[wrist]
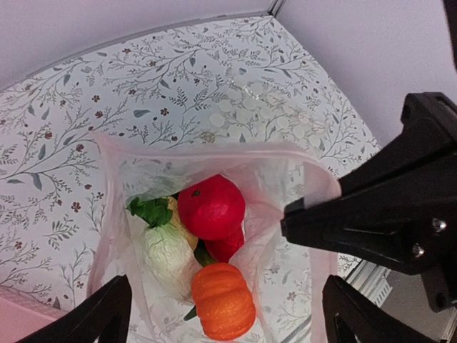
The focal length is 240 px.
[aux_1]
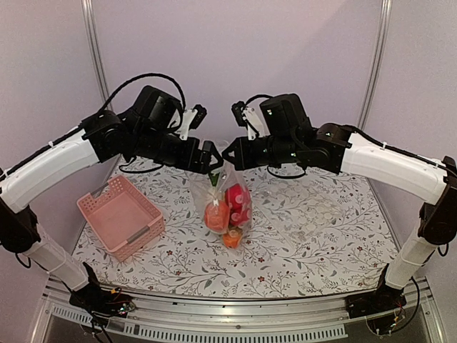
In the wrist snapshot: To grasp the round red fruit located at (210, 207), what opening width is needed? About 7cm
